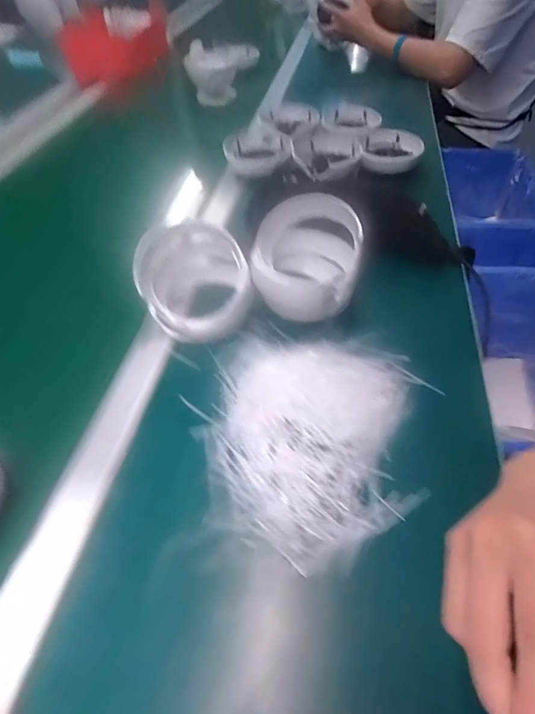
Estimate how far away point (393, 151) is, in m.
0.709
